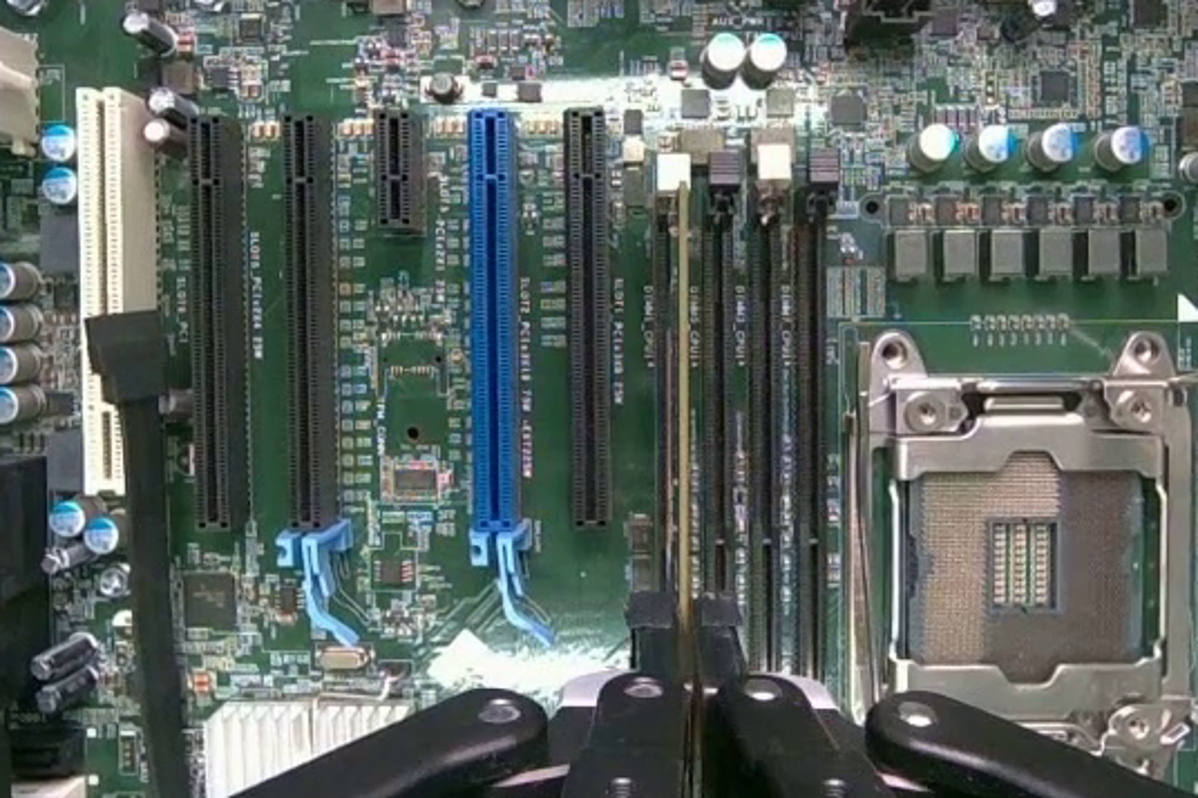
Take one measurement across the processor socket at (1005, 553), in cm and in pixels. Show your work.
True size ~ 6.8 cm
Endpoints: (886, 557), (1190, 547)
Apparent size = sqrt((1190 - 886)**2 + (557 - 547)**2) = 304 px
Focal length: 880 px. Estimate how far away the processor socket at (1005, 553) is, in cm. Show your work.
Depth = focal length * true size / apparent size = 880 * 6.8 / 304 = 19.7 cm
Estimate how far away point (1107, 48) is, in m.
0.193
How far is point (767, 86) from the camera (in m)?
0.193
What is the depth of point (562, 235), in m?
0.195
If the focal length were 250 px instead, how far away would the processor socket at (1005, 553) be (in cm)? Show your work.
Depth = focal length * true size / apparent size = 250 * 6.8 / 304 = 5.6 cm
